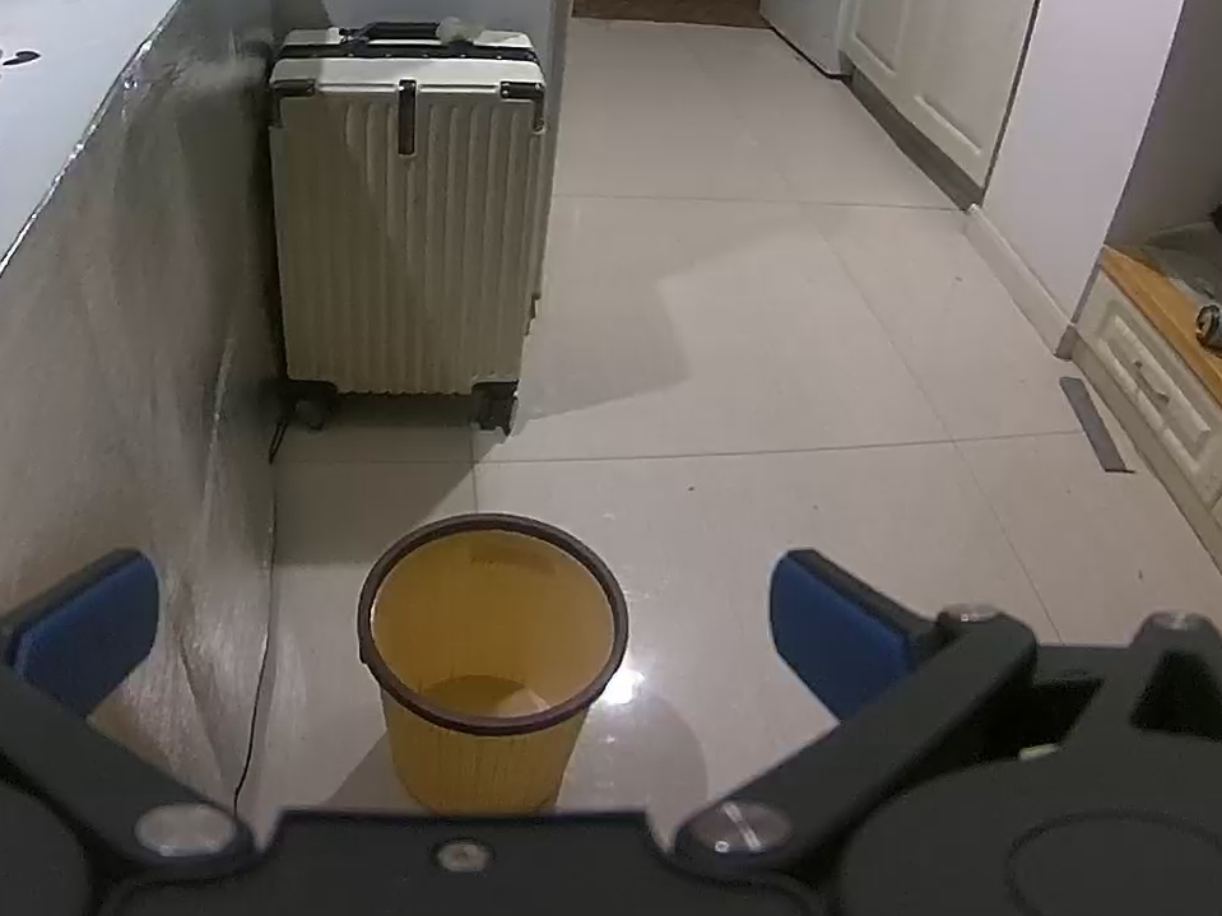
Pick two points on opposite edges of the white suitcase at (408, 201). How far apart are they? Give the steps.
Real span: about 52.8 cm
Endpoints: (405, 394), (412, 24)
Span in pixels = sqrt((412 - 405)^2 + (394 - 24)^2) = 370 px
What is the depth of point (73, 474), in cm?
47.5
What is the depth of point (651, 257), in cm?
184.5
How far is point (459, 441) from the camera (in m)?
1.41
